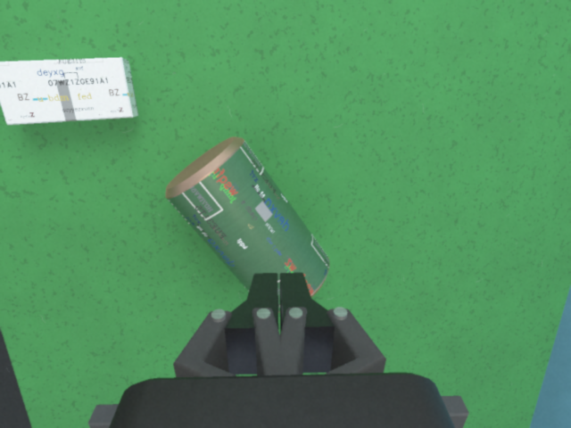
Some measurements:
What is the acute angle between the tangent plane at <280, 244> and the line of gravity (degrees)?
69 deg

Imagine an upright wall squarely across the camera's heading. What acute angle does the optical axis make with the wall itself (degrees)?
22 deg

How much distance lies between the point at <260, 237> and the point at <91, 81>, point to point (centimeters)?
14.6 cm

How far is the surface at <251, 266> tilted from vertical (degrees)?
66 deg

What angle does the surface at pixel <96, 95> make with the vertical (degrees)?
90 deg

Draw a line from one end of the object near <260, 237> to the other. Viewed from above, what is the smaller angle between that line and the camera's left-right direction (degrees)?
56 deg

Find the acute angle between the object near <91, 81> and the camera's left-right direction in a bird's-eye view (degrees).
3 deg

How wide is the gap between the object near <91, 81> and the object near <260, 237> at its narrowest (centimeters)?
4.8 cm

